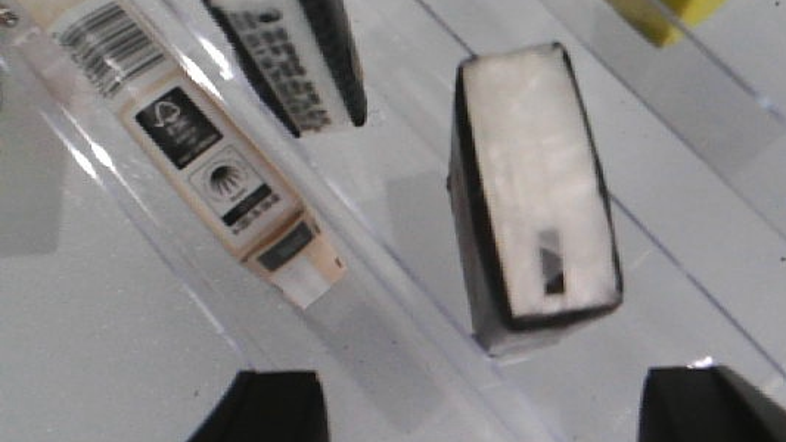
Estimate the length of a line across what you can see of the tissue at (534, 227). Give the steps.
Real span: about 5.6 cm
Opposite edges: (503, 54), (554, 336)
Span in the image = sqrt((554 - 503)^2 + (336 - 54)^2) = 287 px
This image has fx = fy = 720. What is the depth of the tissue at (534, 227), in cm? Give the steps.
Distance = focal length * real span / span in the image = 720 * 5.6 / 287 = 14.0 cm
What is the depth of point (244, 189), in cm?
20.0
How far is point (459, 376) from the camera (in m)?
0.27
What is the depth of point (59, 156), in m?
0.29
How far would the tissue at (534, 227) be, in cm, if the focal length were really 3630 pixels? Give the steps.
Distance = focal length * real span / span in the image = 3630 * 5.6 / 287 = 70.8 cm
